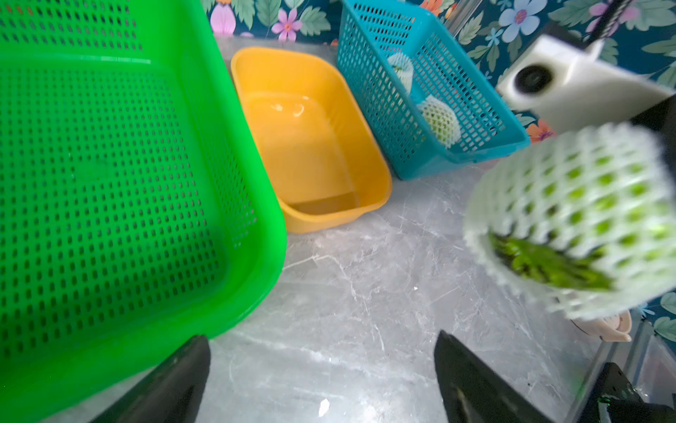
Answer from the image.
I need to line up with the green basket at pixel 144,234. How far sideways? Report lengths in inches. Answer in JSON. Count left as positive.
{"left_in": 7.0}
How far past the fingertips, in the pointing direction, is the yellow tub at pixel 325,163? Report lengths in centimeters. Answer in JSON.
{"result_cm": 28.6}
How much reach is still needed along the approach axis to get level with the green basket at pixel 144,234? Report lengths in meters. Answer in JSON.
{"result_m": 0.135}
